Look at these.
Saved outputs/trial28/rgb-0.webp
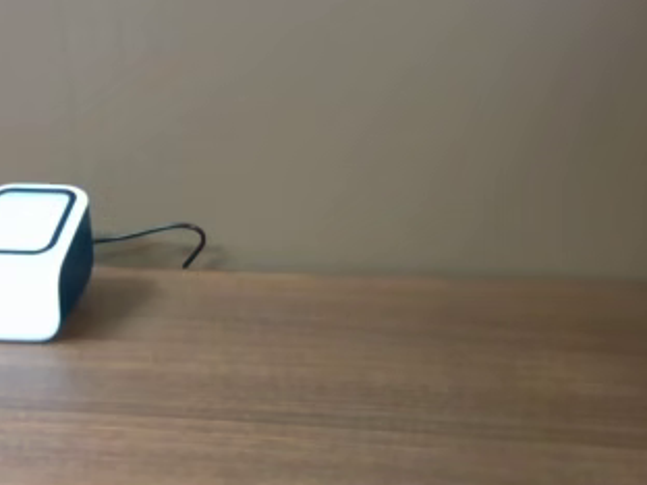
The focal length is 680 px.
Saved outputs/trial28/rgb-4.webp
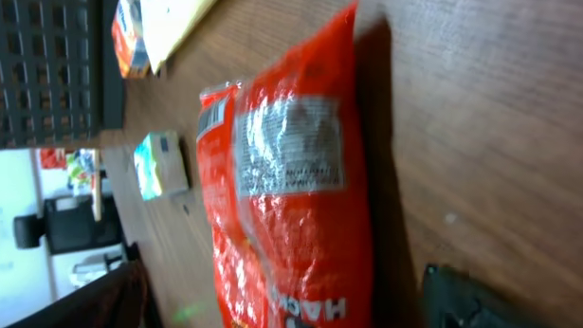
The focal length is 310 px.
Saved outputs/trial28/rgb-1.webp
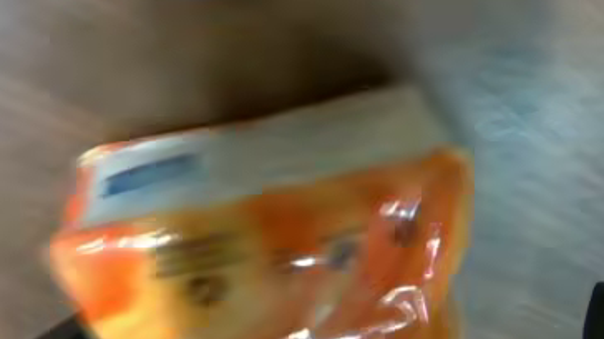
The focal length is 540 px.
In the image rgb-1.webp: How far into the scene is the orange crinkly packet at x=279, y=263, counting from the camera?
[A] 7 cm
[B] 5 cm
A

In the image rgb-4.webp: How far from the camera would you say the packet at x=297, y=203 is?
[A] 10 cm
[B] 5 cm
A

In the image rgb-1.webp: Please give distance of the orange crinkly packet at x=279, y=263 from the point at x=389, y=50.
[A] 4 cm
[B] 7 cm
A

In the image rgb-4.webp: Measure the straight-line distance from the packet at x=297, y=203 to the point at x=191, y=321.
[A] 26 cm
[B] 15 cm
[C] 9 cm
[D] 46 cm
A

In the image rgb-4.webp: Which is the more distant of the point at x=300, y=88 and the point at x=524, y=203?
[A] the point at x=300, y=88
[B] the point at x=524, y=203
A

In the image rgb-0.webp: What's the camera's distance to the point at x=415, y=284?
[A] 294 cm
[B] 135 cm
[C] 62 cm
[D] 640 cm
C

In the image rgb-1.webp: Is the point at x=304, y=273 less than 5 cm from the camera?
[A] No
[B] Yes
A

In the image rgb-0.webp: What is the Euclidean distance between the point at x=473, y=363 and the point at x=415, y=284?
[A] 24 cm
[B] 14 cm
B

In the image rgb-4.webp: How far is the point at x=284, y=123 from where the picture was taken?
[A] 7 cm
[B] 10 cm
B

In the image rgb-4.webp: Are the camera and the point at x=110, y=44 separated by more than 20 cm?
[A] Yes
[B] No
A

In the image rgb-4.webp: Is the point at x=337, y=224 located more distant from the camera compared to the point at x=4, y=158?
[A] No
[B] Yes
A

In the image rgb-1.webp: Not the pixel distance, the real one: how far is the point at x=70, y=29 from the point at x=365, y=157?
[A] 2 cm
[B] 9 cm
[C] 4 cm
C

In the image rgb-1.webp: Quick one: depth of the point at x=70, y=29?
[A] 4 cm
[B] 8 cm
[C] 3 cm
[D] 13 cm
B

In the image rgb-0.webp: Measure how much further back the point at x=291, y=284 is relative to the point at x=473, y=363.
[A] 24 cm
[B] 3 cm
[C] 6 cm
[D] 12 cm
D

